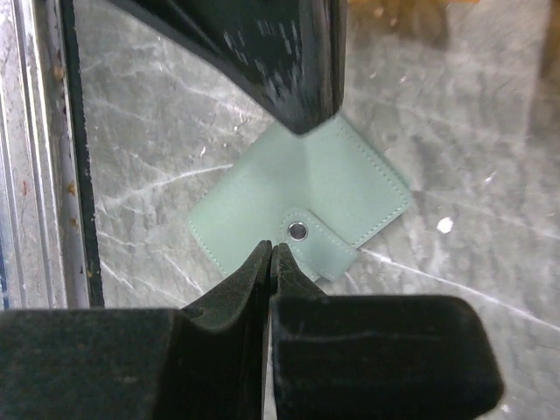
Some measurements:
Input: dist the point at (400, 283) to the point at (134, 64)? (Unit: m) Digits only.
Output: 0.207
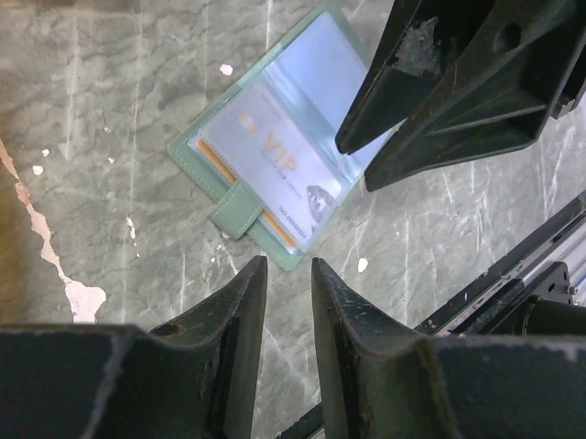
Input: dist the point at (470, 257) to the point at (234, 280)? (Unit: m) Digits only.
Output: 0.287
